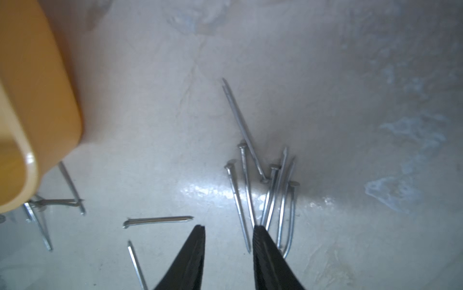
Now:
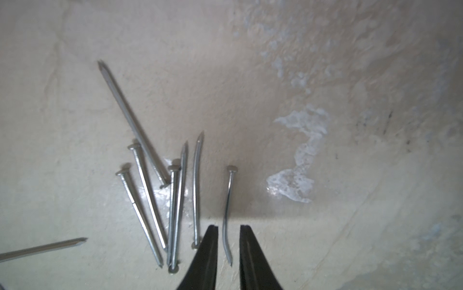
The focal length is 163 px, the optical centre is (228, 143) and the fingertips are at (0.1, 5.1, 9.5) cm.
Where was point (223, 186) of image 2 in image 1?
[316, 187]
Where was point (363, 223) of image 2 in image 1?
out of view
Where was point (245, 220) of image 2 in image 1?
[336, 224]
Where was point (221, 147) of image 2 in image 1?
[318, 151]
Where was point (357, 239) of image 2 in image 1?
out of view
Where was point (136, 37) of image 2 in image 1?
[252, 57]
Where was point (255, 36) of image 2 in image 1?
[366, 46]
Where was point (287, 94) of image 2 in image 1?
[397, 100]
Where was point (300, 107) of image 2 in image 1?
[413, 113]
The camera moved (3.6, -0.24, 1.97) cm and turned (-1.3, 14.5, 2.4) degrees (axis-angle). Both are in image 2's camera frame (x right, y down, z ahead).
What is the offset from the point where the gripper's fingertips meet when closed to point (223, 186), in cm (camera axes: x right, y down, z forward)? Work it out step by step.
Same point in image 1: (316, 187)
Lens distortion: small
Corrected for the turn = (316, 187) rotated by (1.3, -14.5, -2.4) degrees = (269, 177)
Disparity in x = 269 - 223 = 46 px
Pixels from centre = 269 - 228 = 41 px
Depth = (focal length × move right - pixels from centre × move ahead) / disparity = (163 × 3.6 - 41 × 1.97) / 46 = (586.8 - 80.77) / 46 = 506.03 / 46 = 11.0 cm
Right of the camera ≈ -0.3 cm
Down from the camera ≈ 2.7 cm
From the fingertips = (right, down, depth) - fingertips = (-0.3, 2.7, 11.0) - (0.1, 5.1, 9.5) = (-0.4, -2.4, 1.5) cm
Between the fingers? no
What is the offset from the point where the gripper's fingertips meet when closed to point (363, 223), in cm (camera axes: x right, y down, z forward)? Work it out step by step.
Same point in image 1: out of view, so can't triangulate
Depth ≈ 11.7 cm
Right of the camera ≈ 9.7 cm
Down from the camera ≈ 5.3 cm
From the fingertips = (right, down, depth) - fingertips = (9.7, 5.3, 11.7) - (0.1, 5.1, 9.5) = (9.6, 0.2, 2.2) cm
Between the fingers? no
